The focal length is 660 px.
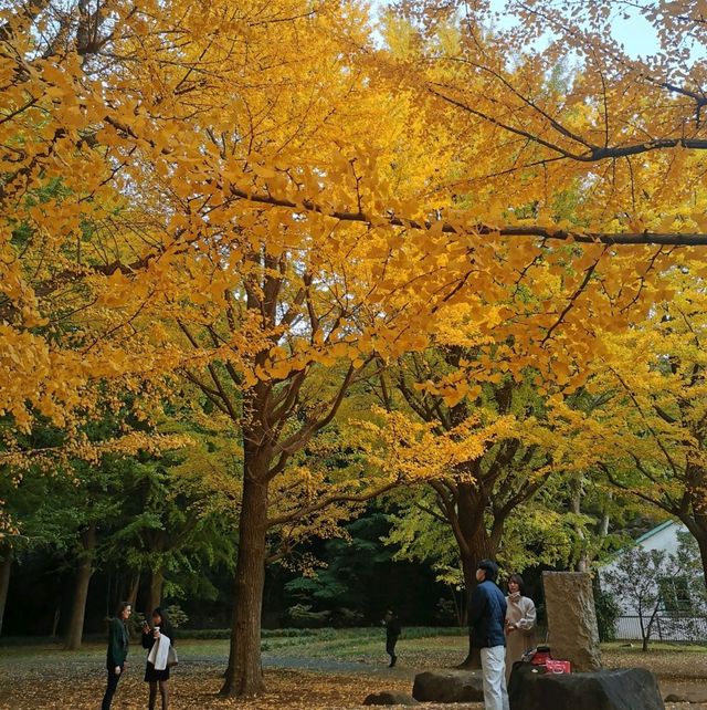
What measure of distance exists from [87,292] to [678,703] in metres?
7.95

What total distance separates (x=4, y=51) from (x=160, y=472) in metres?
18.4

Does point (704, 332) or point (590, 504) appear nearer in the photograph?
point (704, 332)

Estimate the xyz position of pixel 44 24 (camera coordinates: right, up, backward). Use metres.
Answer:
(-2.06, 2.20, -4.40)

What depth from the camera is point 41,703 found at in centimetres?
860

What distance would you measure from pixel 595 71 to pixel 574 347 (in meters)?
2.30

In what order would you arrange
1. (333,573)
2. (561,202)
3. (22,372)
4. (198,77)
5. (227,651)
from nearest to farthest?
(22,372) → (198,77) → (561,202) → (227,651) → (333,573)

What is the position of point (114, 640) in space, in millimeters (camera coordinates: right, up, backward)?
(-2602, -3106, -7164)

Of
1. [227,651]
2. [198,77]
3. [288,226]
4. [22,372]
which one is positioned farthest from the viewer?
[227,651]

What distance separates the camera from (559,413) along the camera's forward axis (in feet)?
30.6

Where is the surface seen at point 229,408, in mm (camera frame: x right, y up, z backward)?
(-1731, -746, -9172)

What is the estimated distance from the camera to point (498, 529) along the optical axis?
12.7m

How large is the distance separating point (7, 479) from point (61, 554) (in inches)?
299

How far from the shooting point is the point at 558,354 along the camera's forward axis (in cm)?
296

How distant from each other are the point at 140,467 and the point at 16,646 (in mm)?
10709

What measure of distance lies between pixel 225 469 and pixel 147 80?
846 centimetres

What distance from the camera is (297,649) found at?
66.9ft

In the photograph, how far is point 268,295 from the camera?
9.74m

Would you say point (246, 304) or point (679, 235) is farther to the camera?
point (246, 304)

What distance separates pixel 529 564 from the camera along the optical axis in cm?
1762

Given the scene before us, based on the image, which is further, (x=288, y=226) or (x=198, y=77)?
(x=198, y=77)

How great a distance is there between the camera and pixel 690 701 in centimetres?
738

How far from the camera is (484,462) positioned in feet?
44.2
